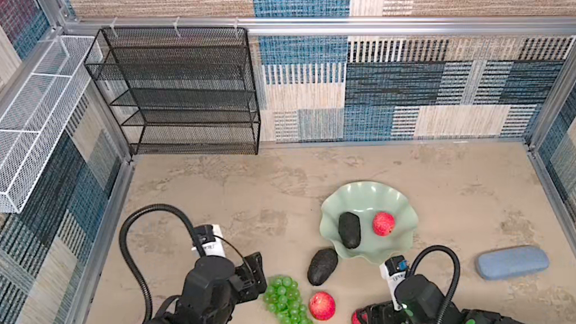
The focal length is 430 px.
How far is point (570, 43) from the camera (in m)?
1.037
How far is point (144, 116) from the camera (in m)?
1.158
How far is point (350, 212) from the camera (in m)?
1.037
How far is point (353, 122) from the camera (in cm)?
122.5
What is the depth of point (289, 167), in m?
1.183
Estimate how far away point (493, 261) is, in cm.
97.5
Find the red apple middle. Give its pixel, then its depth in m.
(322, 305), 0.876 m
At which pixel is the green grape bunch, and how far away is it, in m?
(281, 295), 0.887 m
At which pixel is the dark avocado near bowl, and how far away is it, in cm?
(323, 262), 93.3 cm
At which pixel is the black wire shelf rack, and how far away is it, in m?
(169, 90), 1.124 m
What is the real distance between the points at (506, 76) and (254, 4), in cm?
66.6
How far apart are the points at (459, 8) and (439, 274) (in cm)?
60.4
